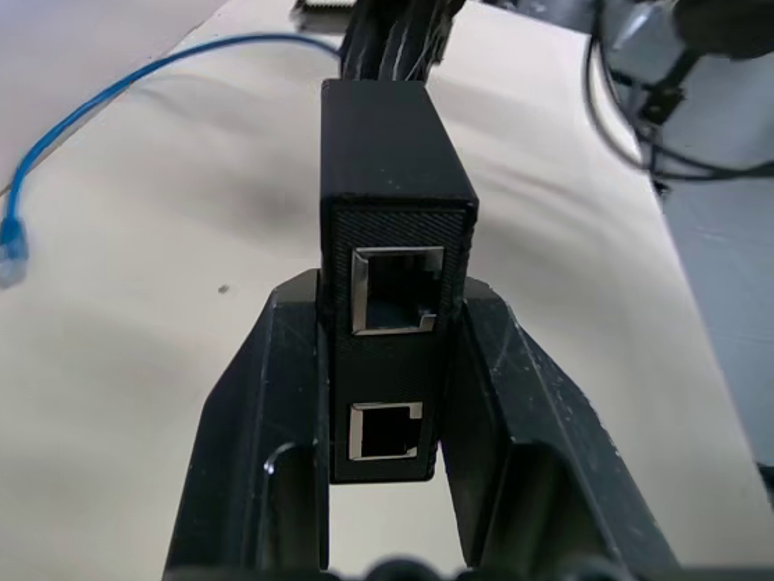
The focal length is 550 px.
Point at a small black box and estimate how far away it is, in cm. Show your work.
Location: (399, 202)
Edge pixels: (321, 281), (463, 282)
Apparent size = √((463 − 321)² + (282 − 281)²) = 142 px
Real size ≈ 1.9 cm
Depth = focal length × real size / apparent size = 550 × 1.9 / 142 = 7.4 cm
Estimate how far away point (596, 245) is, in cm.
34.1
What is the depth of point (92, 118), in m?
0.326
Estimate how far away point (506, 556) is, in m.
0.067
